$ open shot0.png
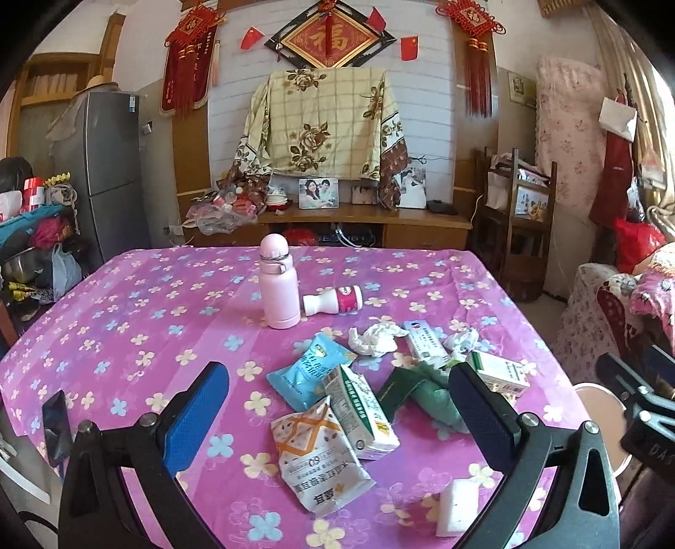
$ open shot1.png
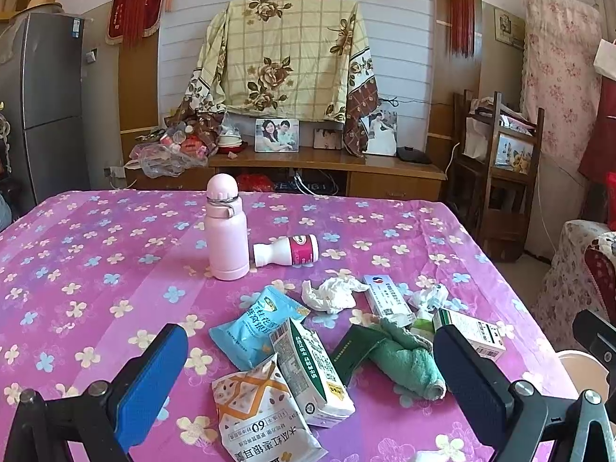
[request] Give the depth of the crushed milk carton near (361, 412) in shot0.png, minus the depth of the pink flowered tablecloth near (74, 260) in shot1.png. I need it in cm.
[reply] -22.1 centimetres
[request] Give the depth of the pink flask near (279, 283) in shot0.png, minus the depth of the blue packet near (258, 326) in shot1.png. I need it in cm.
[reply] 7.8 centimetres
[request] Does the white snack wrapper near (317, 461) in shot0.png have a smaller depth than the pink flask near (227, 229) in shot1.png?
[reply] yes
